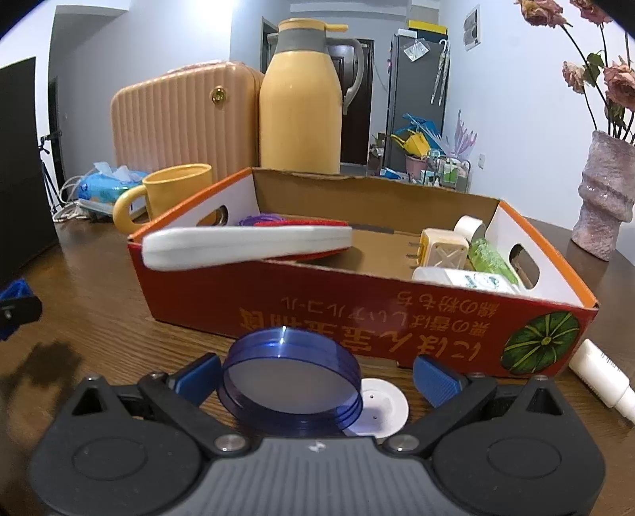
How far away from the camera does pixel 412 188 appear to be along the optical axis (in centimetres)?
33.0

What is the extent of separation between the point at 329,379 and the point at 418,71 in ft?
10.146

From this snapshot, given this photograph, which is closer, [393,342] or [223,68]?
[393,342]

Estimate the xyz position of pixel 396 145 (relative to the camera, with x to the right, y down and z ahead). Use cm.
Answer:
(77.3, -140.4, 263.1)

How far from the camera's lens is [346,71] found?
3.602 m

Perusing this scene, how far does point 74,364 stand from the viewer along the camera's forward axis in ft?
0.539

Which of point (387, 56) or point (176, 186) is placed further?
point (387, 56)

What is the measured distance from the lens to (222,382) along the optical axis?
4.86 inches

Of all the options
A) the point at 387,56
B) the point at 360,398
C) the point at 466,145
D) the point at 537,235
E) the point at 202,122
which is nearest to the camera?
the point at 360,398

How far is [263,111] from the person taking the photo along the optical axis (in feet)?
1.328

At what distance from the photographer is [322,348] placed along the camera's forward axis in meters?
0.113

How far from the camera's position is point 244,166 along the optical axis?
454 mm

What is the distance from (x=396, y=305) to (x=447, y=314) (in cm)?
3.0

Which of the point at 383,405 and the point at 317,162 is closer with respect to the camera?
the point at 383,405

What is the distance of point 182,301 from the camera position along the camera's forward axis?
190mm

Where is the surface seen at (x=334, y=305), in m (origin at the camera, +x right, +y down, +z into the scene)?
(0.009, 0.011, 0.163)

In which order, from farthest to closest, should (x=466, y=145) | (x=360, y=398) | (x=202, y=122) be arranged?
(x=466, y=145), (x=202, y=122), (x=360, y=398)

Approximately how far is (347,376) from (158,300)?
15.6cm

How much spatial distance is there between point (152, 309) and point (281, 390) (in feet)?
0.471

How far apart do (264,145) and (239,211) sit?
17.0 cm

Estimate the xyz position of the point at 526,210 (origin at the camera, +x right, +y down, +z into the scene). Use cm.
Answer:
(89.8, -33.0, 101.1)

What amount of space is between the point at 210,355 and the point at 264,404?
0.118 ft

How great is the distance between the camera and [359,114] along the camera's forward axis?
3904 mm
